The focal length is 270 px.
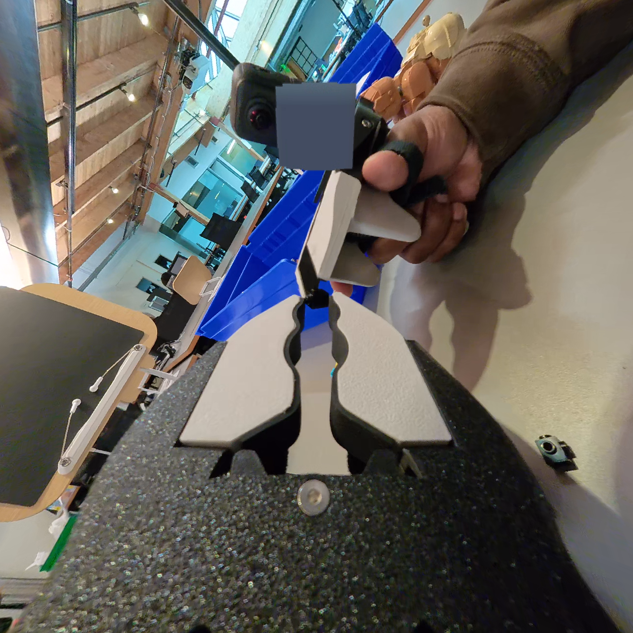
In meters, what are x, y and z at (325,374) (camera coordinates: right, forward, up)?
(0.010, 0.279, -0.060)

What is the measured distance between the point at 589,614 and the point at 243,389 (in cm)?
7.6

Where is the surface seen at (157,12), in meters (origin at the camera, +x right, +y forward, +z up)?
(-2.456, 4.092, 4.681)

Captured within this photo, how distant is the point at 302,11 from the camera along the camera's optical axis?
15.769 feet

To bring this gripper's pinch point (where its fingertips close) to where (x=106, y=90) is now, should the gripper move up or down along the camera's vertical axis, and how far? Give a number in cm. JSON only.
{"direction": "up", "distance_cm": 328.8}

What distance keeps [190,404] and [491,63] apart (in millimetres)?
269

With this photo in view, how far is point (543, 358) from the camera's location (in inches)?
5.44

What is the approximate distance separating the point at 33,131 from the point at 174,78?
12.343 ft

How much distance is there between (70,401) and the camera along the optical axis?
0.43m

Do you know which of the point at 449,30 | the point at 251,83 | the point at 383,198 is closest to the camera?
the point at 383,198

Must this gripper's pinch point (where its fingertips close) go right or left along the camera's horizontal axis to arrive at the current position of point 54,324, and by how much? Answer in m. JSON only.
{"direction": "left", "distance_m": 0.463}

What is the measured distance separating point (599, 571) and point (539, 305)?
116mm

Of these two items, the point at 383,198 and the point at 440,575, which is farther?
the point at 383,198

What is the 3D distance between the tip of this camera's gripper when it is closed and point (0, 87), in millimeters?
3389

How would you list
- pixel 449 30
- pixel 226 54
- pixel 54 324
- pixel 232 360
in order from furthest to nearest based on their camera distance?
1. pixel 226 54
2. pixel 54 324
3. pixel 449 30
4. pixel 232 360

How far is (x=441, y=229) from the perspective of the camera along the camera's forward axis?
18.8 cm

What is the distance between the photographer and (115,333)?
0.50m

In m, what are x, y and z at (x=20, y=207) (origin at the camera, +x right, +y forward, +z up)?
(-3.226, 2.899, 1.186)

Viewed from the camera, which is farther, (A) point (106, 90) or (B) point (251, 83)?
(A) point (106, 90)

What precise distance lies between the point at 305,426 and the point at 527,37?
33.9 cm

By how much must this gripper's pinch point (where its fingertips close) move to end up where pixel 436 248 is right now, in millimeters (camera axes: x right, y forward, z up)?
(93, 59, 43)

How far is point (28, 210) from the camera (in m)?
2.96

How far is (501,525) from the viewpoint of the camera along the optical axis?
0.05 m

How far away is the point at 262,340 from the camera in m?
0.10

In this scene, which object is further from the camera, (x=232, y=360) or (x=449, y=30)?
(x=449, y=30)

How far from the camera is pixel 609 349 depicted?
0.12 m

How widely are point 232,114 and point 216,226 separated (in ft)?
10.88
